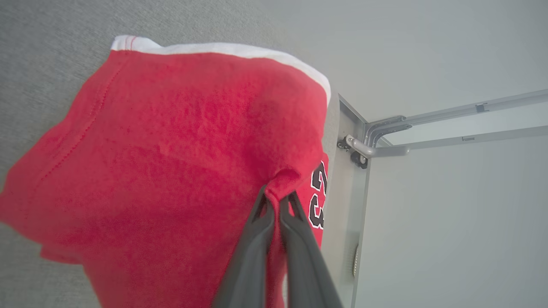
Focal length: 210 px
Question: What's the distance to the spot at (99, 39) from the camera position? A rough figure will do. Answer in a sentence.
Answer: I'd say 0.15 metres.

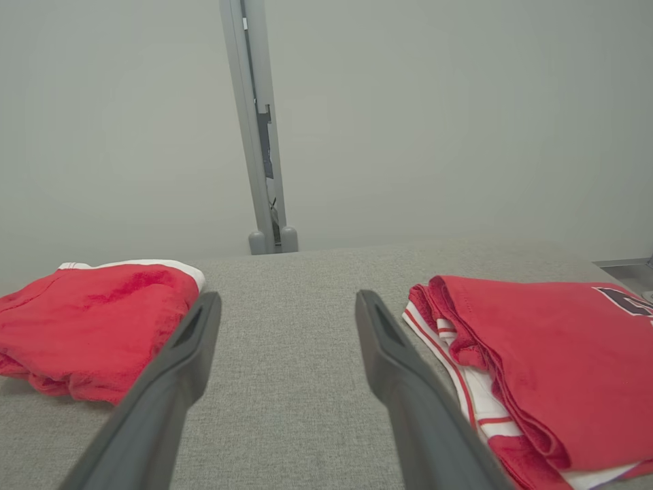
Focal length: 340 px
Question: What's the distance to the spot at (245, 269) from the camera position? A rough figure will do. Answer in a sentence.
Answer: I'd say 0.39 metres.

